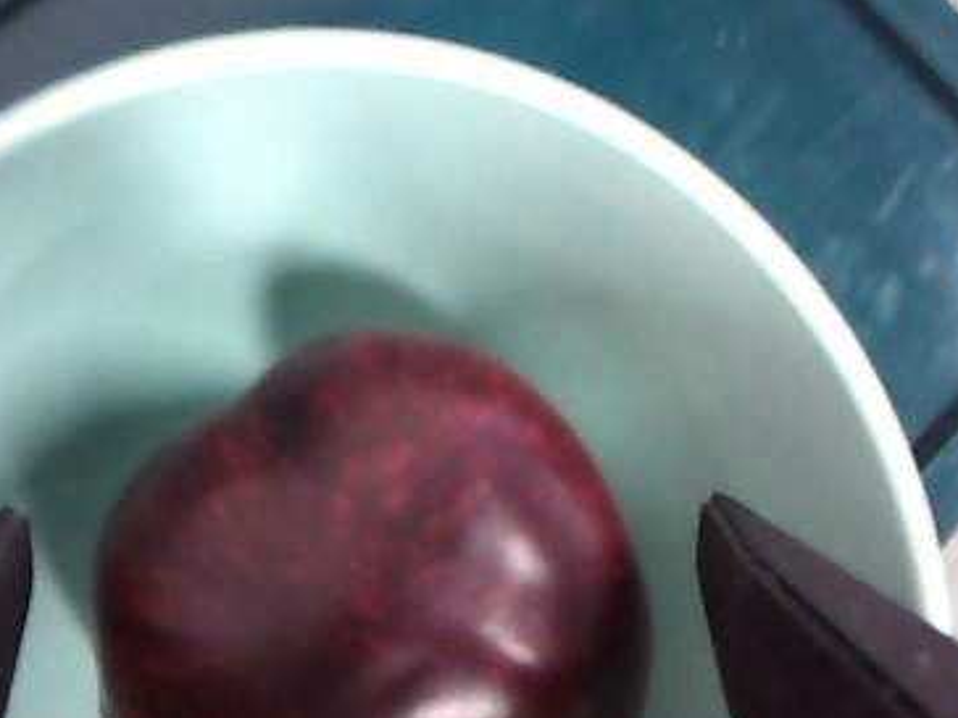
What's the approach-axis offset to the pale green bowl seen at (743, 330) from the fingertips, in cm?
The approach depth from the fingertips to the pale green bowl seen at (743, 330) is about 1.4cm.
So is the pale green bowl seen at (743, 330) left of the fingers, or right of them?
With respect to the fingers, the pale green bowl seen at (743, 330) is located on the right.
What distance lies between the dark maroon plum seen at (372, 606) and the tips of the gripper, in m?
The distance from the fingertips to the dark maroon plum seen at (372, 606) is 0.012m.
